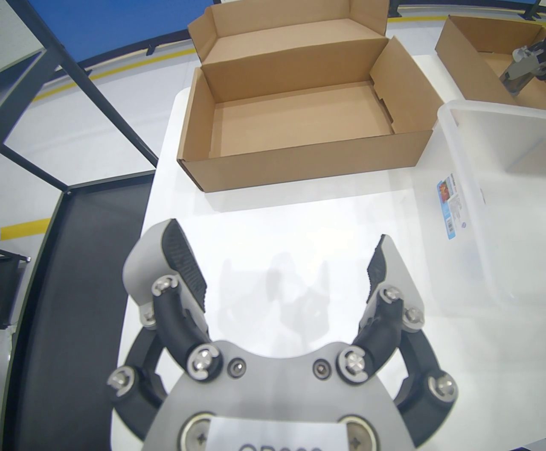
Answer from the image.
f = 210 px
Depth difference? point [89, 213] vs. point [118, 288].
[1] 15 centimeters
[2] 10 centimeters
[2]

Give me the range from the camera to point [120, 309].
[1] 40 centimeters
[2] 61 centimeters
[1]

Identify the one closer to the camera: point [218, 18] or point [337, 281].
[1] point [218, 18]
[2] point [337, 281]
[2]

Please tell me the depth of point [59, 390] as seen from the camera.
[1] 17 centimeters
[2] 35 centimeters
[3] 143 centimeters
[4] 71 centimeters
[2]

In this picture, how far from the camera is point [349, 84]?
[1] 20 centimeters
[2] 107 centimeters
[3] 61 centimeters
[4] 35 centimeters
[4]

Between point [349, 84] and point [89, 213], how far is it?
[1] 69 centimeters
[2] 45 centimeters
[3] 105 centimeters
[1]

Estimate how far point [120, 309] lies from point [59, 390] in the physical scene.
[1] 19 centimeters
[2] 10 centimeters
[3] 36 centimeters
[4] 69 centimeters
[1]

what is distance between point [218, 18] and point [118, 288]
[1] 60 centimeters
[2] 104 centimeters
[1]

